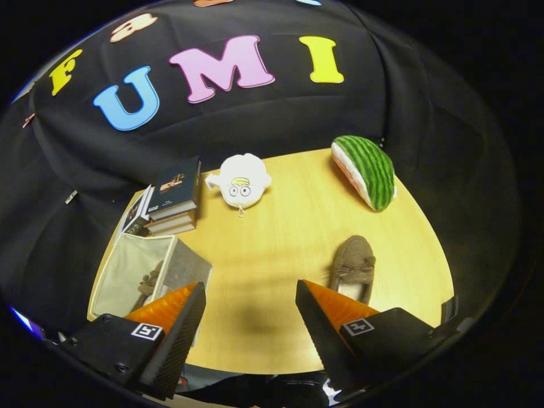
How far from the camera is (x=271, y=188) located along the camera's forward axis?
0.609m

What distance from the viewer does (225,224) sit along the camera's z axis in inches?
20.81

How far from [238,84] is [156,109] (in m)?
0.349

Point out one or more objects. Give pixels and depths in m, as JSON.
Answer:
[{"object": "worktop", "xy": [269, 249], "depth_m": 0.438}]

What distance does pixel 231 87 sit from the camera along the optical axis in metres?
0.571

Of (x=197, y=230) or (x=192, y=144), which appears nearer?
(x=197, y=230)

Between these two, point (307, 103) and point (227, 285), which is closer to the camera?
point (227, 285)

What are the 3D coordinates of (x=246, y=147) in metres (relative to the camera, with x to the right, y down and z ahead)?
(-0.109, -0.292, 0.787)

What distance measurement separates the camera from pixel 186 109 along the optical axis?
60.0cm

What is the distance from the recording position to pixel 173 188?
0.514 meters

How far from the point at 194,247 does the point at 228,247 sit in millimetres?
109

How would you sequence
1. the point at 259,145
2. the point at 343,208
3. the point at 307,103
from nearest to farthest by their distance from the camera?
the point at 343,208
the point at 307,103
the point at 259,145

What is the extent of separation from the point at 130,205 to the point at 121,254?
587mm

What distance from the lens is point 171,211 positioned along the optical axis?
1.521 feet

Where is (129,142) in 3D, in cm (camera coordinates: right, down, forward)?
(-63.9, -33.8, 62.3)

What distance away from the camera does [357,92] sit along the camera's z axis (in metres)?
0.643

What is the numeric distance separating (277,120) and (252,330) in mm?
818

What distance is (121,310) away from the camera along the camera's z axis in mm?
261
